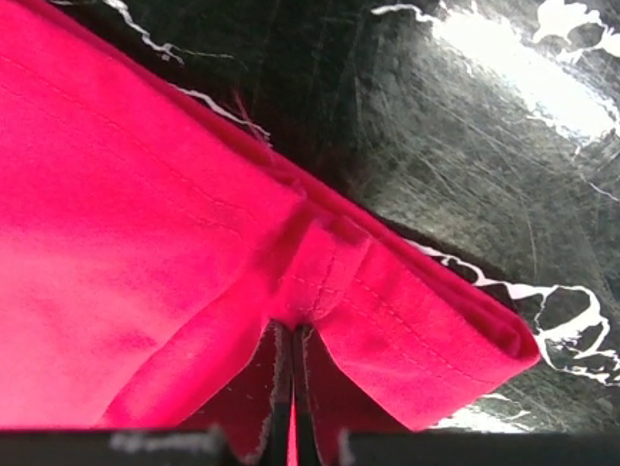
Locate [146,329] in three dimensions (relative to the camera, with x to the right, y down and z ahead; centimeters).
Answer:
(-5.0, 2.9, 16.8)

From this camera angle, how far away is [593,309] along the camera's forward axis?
160mm

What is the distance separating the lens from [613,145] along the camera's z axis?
0.13 metres

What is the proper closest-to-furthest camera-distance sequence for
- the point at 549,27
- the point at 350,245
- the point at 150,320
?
the point at 549,27
the point at 350,245
the point at 150,320

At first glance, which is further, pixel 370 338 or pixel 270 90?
pixel 370 338

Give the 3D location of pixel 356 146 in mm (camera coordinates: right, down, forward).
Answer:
(11, -21, 138)

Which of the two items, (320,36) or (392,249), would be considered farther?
(392,249)

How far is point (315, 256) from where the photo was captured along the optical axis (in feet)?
0.47

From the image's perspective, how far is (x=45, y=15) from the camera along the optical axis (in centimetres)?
12.3

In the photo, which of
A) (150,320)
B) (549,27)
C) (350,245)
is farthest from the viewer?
(150,320)

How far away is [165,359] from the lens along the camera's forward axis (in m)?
0.17

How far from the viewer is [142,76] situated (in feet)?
0.42

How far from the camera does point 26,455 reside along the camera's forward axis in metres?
0.03

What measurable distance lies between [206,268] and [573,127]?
0.10m

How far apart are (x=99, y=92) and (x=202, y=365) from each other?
86mm

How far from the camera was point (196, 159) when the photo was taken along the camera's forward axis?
0.453 feet

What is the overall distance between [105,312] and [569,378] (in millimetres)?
146

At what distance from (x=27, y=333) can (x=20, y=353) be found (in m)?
0.01

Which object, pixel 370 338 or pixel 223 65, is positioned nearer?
pixel 223 65

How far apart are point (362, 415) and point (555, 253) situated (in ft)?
0.30

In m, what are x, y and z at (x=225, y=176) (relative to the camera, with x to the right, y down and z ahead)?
(-0.021, -0.014, 0.139)

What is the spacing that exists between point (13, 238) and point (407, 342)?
0.11m

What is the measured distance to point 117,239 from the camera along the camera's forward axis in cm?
14.9
